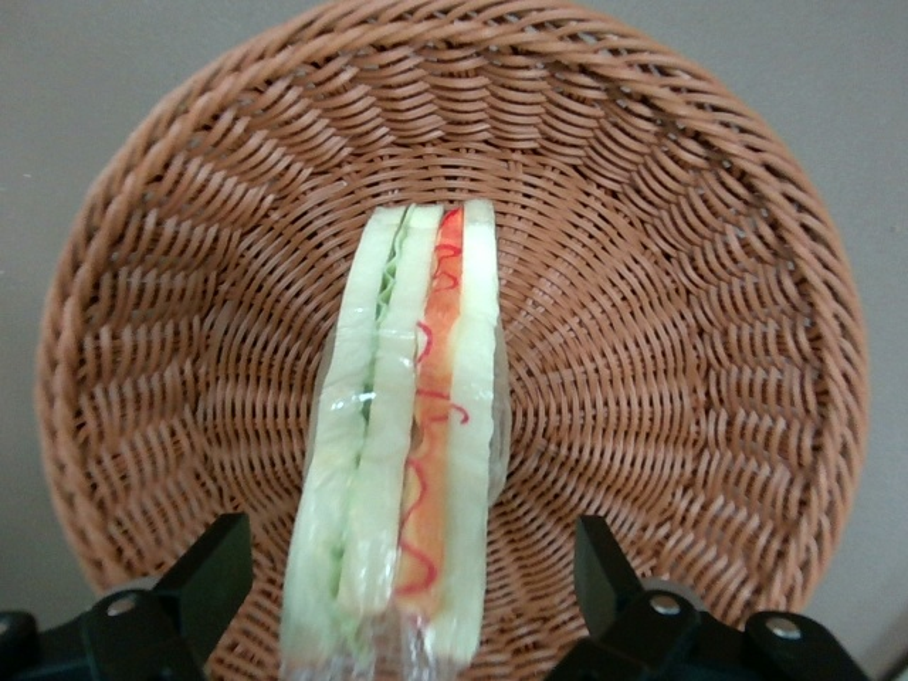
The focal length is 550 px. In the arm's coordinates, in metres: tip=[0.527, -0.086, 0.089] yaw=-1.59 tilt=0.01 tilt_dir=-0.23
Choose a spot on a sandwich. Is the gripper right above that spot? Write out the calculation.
Sandwich: pixel (405, 468)
Where the gripper would land: (417, 524)
Offset right in the image ≈ -0.001 m
Offset up in the image ≈ 0.025 m
Image right, in the arm's axes = (cos(yaw), sin(yaw)) = (cos(-1.59), sin(-1.59)) = (-0.019, -1.000)
Image up, in the arm's axes = (-sin(yaw), cos(yaw)) = (1.000, -0.019)
Move = offset right * image right + offset up * image up = -0.001 * (-0.019, -1.000) + 0.025 * (1.000, -0.019) = (0.025, 0.001) m
New position = tip + move = (0.527, -0.086) + (0.025, 0.001) = (0.552, -0.085) m
Distance to move = sqrt(0.025^2 + 0.001^2) = 0.025 m
Lined up (within 0.02 m)? 0.025 >= 0.02, so no
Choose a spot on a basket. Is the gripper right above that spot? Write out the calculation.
Basket: pixel (681, 284)
Where the gripper would land: (417, 524)
Offset right in the image ≈ 0.107 m
Offset up in the image ≈ 0.067 m
Image right, in the arm's axes = (cos(yaw), sin(yaw)) = (cos(-1.59), sin(-1.59)) = (-0.019, -1.000)
Image up, in the arm's axes = (-sin(yaw), cos(yaw)) = (1.000, -0.019)
Move = offset right * image right + offset up * image up = 0.107 * (-0.019, -1.000) + 0.067 * (1.000, -0.019) = (0.065, -0.108) m
New position = tip + move = (0.527, -0.086) + (0.065, -0.108) = (0.592, -0.194) m
Distance to move = sqrt(0.065^2 + (-0.108)^2) = 0.126 m
Lined up (within 0.02 m)? 0.126 >= 0.02, so no
